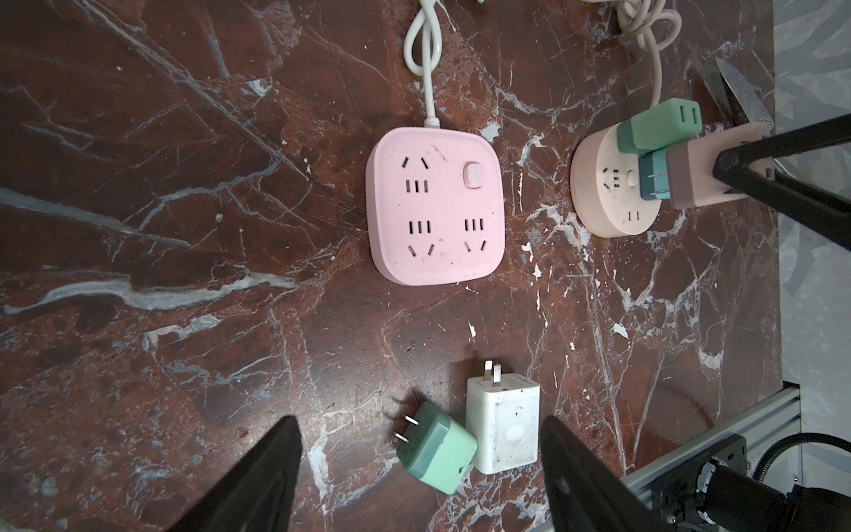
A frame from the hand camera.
What would it take, sideways and vertically, for the arm to point at the round beige power strip at (613, 211), in millimeters? Roughly is fine. Answer in JSON. Count left and down as positive.

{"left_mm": -178, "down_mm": -6}

Would a 100 millimeters advance of the TCP along its approach vector fall short of the plug at (435, 449)? Answer in JSON.

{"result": false}

If the end effector travels 430 millimeters straight along where it's pointed, does it stop short of the round beige power strip at (613, 211)? Answer in JSON.

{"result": false}

How far across, left or right, is the plug at (435, 449) from the jaws, in millimeters? Roughly is fine. Answer in JSON. Use signs: + is left.

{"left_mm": -10}

In image space from the wrist cam, does the gripper go up or down toward the plug at (435, 449)? Answer in JSON.

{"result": "down"}

